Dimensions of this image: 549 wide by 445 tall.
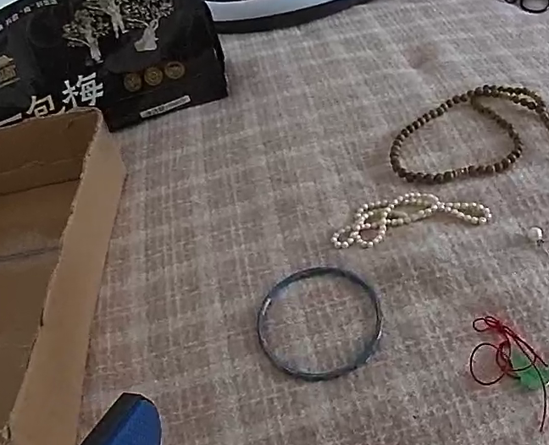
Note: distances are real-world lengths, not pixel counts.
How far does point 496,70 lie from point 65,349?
394 millimetres

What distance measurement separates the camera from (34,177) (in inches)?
16.19

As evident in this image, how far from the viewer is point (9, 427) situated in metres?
0.203

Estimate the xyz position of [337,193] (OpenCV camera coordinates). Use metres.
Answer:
(0.042, -0.020, 0.346)

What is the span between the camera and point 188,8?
1.311ft

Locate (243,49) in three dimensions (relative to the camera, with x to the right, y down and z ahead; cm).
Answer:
(-3.5, -17.4, 51.0)

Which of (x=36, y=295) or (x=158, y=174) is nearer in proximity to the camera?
(x=36, y=295)

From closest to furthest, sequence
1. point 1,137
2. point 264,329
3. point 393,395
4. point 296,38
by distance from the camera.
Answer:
point 393,395 < point 264,329 < point 1,137 < point 296,38

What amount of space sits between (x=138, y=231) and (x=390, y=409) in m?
0.213

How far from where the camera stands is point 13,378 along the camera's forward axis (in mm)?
291

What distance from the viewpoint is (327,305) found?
0.288 m

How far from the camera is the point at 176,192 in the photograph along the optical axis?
381 mm

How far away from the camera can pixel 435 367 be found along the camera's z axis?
24.8 cm

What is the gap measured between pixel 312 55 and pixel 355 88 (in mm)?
75

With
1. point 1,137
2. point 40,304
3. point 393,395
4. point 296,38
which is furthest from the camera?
point 296,38

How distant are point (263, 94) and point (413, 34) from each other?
0.537 ft

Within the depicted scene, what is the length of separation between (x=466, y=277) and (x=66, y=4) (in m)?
0.369

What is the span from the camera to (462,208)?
31.4 centimetres

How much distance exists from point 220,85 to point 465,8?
0.898ft

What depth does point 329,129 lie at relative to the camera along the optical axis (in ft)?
1.284

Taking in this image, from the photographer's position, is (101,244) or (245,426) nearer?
(245,426)

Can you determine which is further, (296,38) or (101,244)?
(296,38)

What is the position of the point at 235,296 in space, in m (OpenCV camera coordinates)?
(-0.023, 0.043, 0.306)
